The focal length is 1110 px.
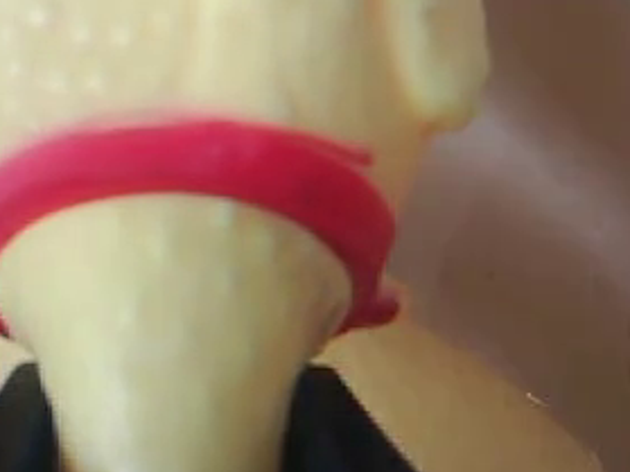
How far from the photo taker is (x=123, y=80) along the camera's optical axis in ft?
0.306

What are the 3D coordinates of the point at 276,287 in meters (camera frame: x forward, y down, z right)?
(0.097, 0.004, -0.003)

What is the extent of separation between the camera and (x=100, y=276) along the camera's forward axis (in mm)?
93

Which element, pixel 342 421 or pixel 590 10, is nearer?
pixel 342 421

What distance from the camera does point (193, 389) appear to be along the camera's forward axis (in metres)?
0.092

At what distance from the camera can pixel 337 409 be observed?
106 mm

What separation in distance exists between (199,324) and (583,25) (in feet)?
0.522

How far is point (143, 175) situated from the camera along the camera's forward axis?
0.303ft

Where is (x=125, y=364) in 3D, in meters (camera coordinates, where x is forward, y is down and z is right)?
(0.092, 0.011, -0.016)

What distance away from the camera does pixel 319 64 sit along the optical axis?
0.097 metres

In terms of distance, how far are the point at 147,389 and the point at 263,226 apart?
1.7 cm

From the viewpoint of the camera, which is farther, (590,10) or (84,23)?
(590,10)

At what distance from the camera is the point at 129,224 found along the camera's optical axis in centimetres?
9.3

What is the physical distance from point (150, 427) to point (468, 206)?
0.193 m

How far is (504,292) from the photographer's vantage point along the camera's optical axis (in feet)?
0.928

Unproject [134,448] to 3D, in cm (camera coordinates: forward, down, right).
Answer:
(9.0, 1.7, -1.5)

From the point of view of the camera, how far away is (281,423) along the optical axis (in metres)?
0.099
